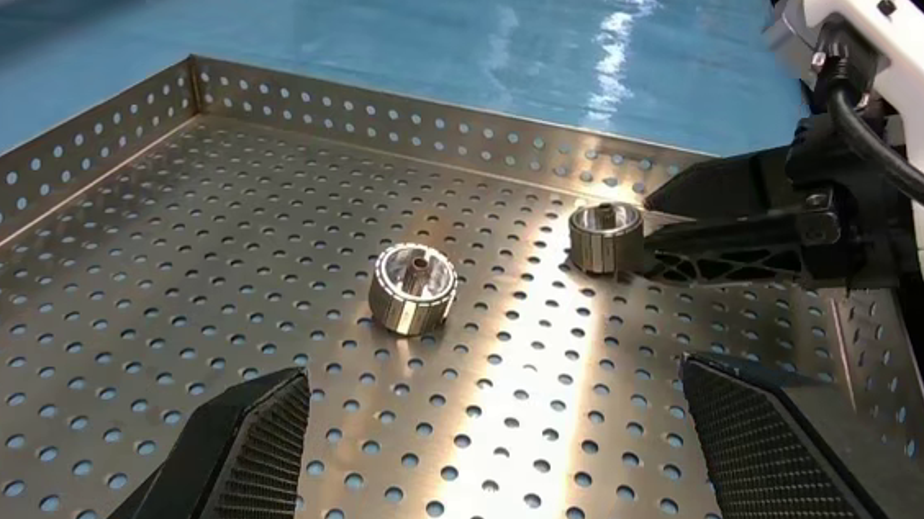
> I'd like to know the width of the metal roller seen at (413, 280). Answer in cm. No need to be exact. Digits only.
3
